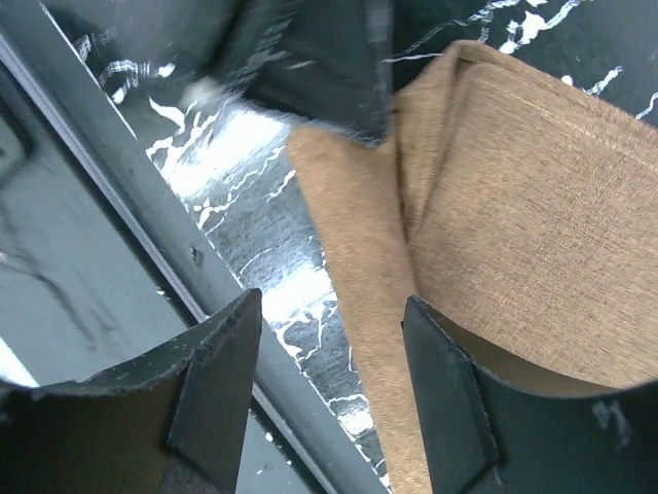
In a straight line, how far is the olive-brown square fabric napkin located at x=504, y=206 from the fingertips? Reply in plain English.

Estimated at 11.1 centimeters.

